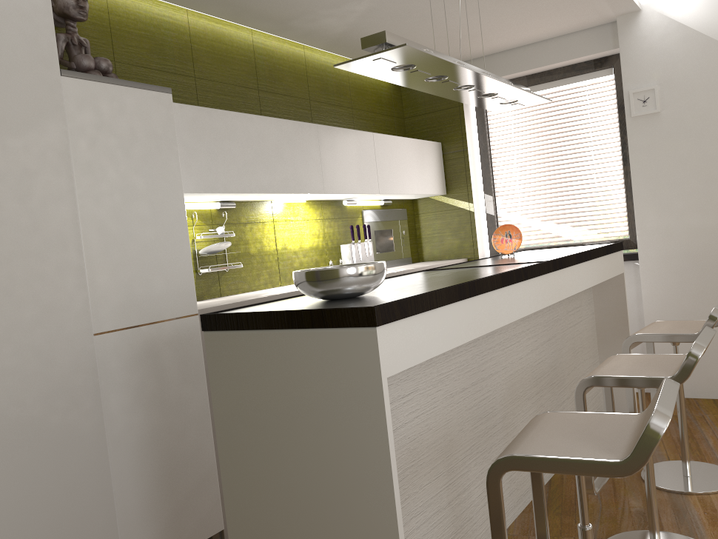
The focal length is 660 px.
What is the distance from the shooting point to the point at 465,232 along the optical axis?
5.42 metres

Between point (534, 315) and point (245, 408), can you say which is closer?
point (245, 408)

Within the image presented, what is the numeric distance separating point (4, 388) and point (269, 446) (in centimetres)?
99

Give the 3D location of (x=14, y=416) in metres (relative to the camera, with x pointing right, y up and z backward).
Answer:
(-1.18, -0.51, -2.27)

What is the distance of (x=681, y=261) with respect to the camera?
4.44 meters

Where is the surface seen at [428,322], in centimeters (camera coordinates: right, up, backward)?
(21, -16, -196)

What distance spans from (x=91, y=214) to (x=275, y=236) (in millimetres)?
1671

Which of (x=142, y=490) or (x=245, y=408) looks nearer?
(x=245, y=408)

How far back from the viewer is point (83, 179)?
2553 millimetres

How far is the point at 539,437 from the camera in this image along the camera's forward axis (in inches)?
68.0

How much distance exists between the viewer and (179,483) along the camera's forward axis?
9.29ft

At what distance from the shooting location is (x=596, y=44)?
4718 mm

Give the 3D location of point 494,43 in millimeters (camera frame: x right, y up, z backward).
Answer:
(1006, 1674, -4851)

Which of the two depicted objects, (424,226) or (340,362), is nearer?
(340,362)

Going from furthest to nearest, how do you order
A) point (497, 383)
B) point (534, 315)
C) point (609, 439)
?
point (534, 315), point (497, 383), point (609, 439)

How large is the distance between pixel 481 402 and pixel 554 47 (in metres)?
3.24

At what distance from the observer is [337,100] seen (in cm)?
484

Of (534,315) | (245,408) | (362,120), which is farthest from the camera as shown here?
(362,120)

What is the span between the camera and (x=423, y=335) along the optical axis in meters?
1.93

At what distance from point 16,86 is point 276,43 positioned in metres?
2.22

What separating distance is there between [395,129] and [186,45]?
224cm

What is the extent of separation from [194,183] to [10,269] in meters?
1.07

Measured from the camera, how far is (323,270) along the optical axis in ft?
6.65
